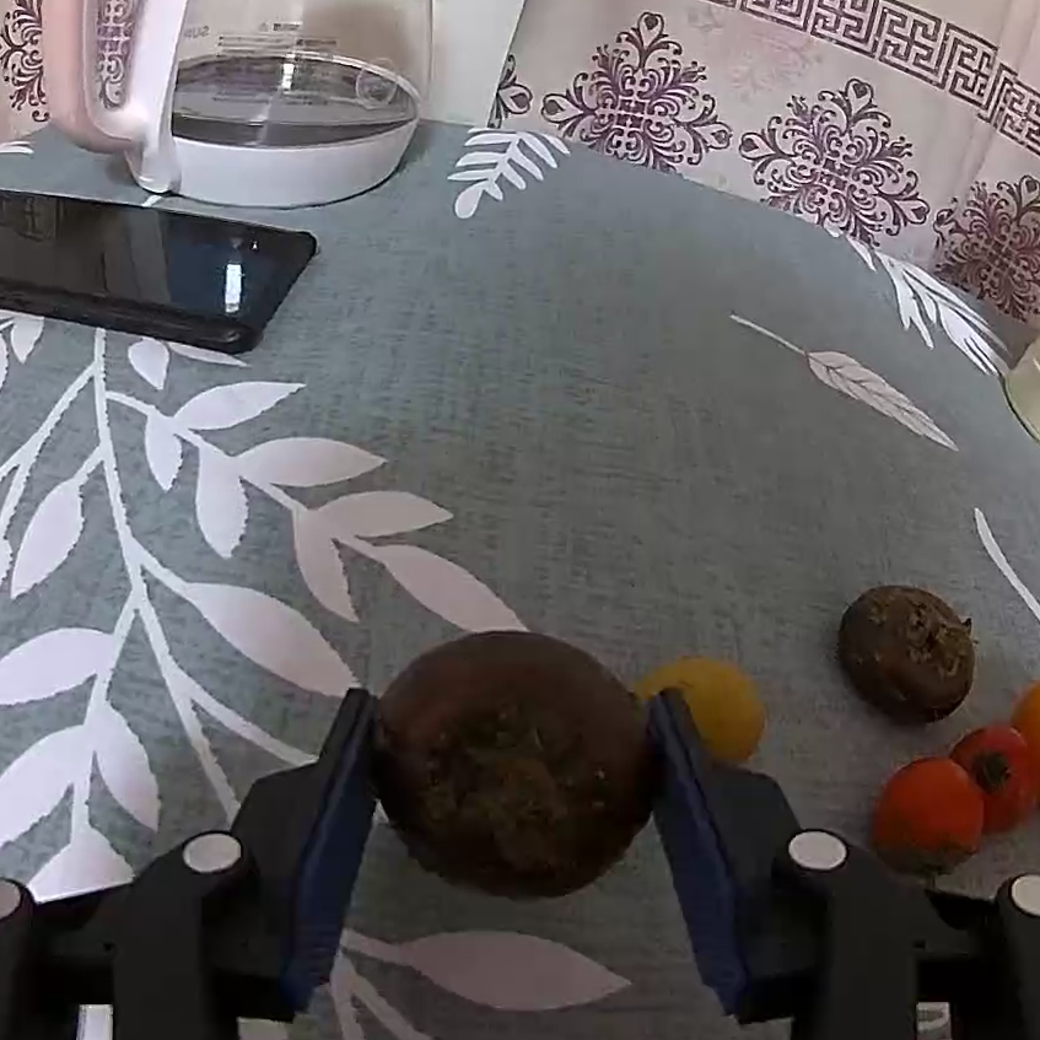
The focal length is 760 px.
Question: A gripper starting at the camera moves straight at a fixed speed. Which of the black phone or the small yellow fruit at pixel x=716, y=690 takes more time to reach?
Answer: The black phone.

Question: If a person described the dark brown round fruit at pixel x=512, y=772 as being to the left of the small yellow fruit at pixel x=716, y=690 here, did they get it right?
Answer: Yes.

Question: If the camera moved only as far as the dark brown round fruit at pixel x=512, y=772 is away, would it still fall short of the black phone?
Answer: Yes.

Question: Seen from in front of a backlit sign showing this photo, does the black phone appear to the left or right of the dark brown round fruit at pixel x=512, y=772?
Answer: Left.

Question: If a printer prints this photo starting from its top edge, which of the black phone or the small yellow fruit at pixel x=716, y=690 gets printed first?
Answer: The black phone.

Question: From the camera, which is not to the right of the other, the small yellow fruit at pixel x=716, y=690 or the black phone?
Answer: The black phone.

